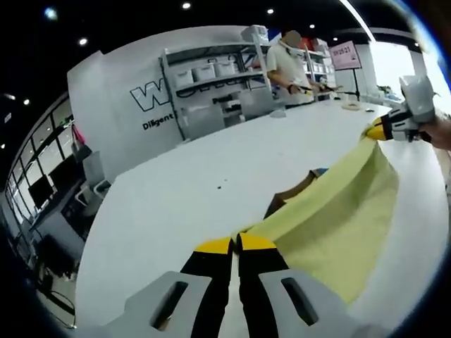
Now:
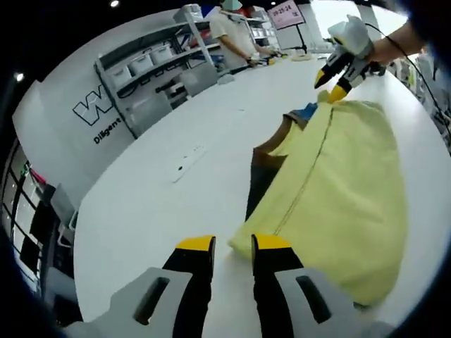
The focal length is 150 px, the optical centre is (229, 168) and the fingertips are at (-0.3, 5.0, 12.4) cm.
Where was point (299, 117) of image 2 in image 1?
[319, 175]
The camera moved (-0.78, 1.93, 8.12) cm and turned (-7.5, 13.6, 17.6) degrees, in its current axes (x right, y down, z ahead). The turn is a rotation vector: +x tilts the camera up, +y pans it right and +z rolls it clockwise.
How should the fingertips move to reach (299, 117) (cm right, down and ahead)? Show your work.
In image 1: (319, 175)
Lens distortion: too large to triangulate
Estimated depth: about 24.8 cm
Right of the camera: about 13.1 cm
Down from the camera: about -9.7 cm
From the fingertips = (right, down, depth) - fingertips = (13.1, -9.7, 24.8) - (-0.3, 5.0, 12.4) = (13.4, -14.7, 12.4) cm
Is that point where the fingertips would close? no
